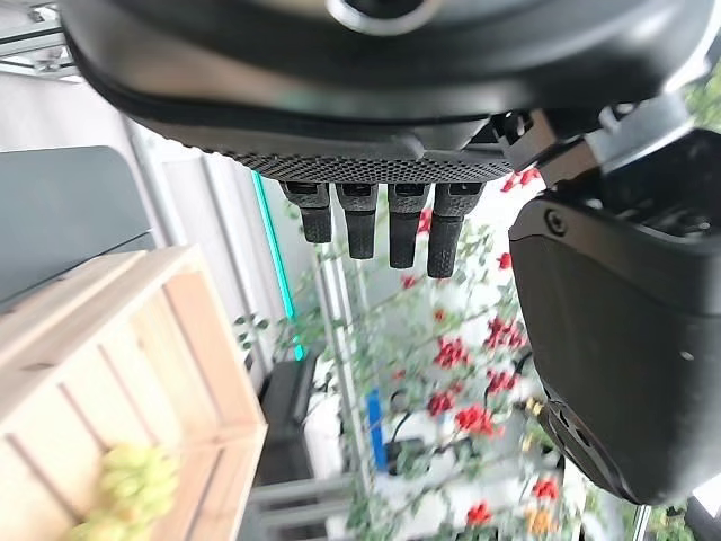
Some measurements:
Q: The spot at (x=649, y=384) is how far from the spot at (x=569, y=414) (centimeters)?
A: Approximately 3.0cm.
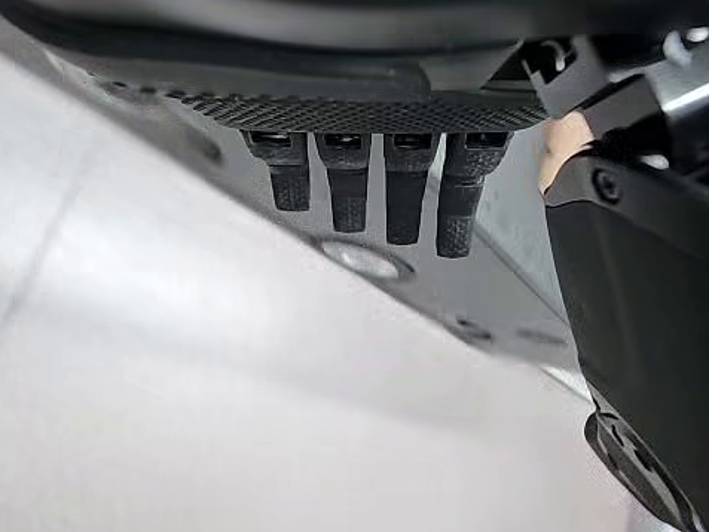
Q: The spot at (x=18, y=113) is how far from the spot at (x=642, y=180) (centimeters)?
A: Approximately 68.8cm.
